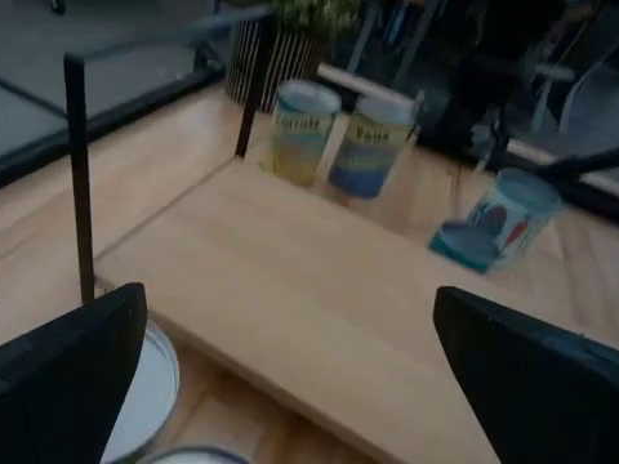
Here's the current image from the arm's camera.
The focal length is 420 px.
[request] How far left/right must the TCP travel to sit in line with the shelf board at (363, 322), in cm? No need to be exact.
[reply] 6 right
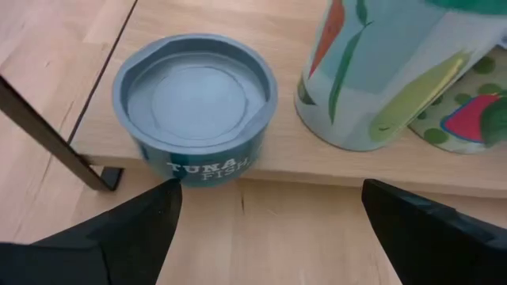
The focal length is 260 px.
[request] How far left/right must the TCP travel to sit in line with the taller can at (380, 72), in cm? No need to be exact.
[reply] 4 right
